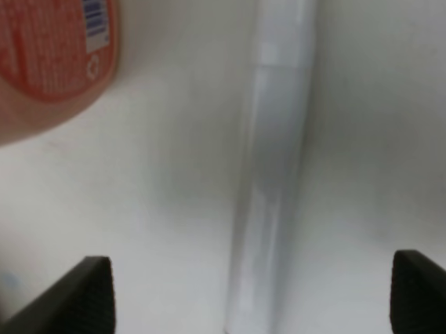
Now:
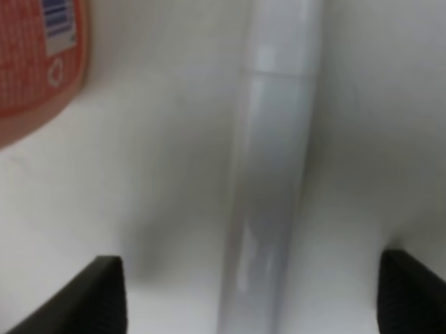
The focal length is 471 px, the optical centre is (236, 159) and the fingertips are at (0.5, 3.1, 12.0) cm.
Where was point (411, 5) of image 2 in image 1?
[392, 5]
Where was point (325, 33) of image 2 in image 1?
[318, 30]
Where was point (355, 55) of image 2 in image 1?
[344, 49]
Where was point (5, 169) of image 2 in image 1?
[44, 151]
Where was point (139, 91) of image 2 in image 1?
[161, 83]
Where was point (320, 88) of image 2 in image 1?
[314, 78]
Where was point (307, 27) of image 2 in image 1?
[303, 25]
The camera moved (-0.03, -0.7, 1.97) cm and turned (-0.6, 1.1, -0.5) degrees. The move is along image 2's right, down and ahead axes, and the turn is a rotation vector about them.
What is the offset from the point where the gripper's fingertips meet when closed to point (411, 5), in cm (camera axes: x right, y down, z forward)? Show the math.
Match in image 1: (392, 5)
Lens distortion: small
With the camera's turn undone = (392, 5) rotated by (0.6, -1.1, 0.5) degrees = (384, 2)
Shift in x = 384 − 411 = -27 px
Pixels from centre = 384 − 236 = 148 px
Depth = (focal length × move right − pixels from centre × move ahead) / shift = (471 × (-0.03) − 148 × 1.97) / (-27) = (-14.13 − 291.56) / (-27) = -305.69 / (-27) = 11.3 cm
Right of the camera = (x − centre x) × depth / focal length = (411 − 236) × 11.3 / 471 = 4.2 cm
Down from the camera = (y − centre y) × depth / focal length = (5 − 159) × 11.3 / 471 = -3.7 cm
From the fingertips = (right, down, depth) − fingertips = (4.2, -3.7, 11.3) − (0.5, 3.1, 12.0) = (3.7, -6.8, -0.7) cm
Between the fingers? no
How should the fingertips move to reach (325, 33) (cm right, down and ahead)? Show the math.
Match in image 1: (318, 30)
Lens distortion: small
With the camera's turn undone = (318, 30) rotated by (0.6, -1.1, 0.5) degrees = (310, 26)
Shift in x = 310 − 325 = -15 px
Pixels from centre = 310 − 236 = 74 px
Depth = (focal length × move right − pixels from centre × move ahead) / shift = (471 × (-0.03) − 74 × 1.97) / (-15) = (-14.13 − 145.78) / (-15) = -159.91 / (-15) = 10.7 cm
Right of the camera = (x − centre x) × depth / focal length = (325 − 236) × 10.7 / 471 = 2.0 cm
Down from the camera = (y − centre y) × depth / focal length = (33 − 159) × 10.7 / 471 = -2.9 cm
From the fingertips = (right, down, depth) − fingertips = (2.0, -2.9, 10.7) − (0.5, 3.1, 12.0) = (1.5, -6.0, -1.3) cm
Between the fingers? no
